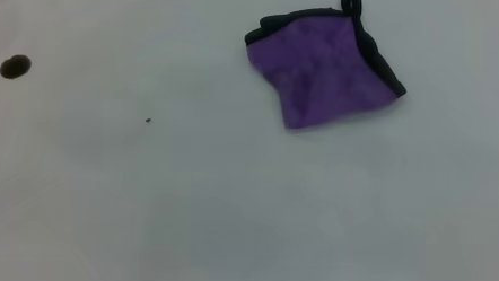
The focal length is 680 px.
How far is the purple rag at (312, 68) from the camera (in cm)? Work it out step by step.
Actual size ≈ 9.7 cm
Edge pixels: (274, 87), (371, 39)
Size in pixels = √((371 − 274)² + (87 − 39)²) = 108 px
Depth = focal length × actual size ÷ size in pixels = 680 × 9.7 ÷ 108 = 61.1 cm
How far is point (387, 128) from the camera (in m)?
0.57
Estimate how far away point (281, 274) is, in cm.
50.4
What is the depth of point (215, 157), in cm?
56.5
